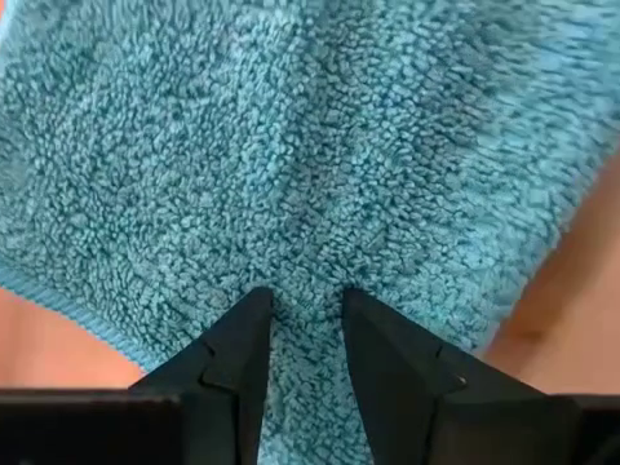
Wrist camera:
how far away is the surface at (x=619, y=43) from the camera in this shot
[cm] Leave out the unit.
10.2

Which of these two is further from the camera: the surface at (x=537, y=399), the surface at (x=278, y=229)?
surface at (x=278, y=229)

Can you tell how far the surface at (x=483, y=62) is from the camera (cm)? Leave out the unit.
10.6

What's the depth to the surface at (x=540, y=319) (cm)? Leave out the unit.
11.8

